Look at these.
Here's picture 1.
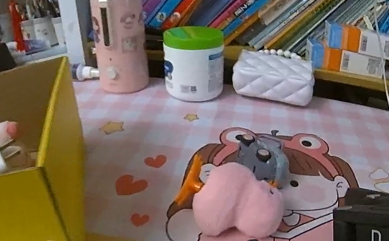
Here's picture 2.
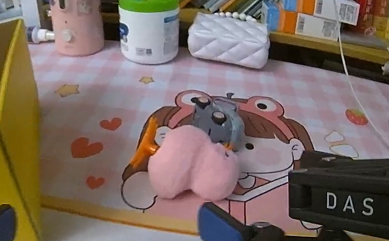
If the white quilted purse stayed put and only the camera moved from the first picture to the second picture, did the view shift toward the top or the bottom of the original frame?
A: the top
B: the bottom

B

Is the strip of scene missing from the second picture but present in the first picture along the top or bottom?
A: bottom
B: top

B

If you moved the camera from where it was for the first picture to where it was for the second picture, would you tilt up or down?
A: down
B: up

A

